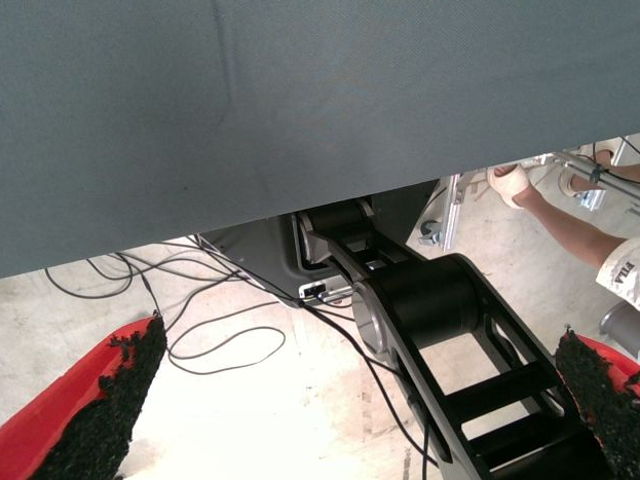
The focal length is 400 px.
pixel (153, 206) camera range - 21.1 centimeters
pixel (471, 462) depth from viewpoint - 38.2 centimeters
d(pixel (143, 40), pixel (84, 173)) - 6.8 centimeters
depth to pixel (84, 173) - 19.2 centimeters
pixel (400, 60)/pixel (473, 463) farther from lens - pixel (473, 463)
direct distance pixel (153, 206)–pixel (473, 463) - 37.3 centimeters
deeper object, pixel (182, 267) vs pixel (143, 40) - pixel (182, 267)
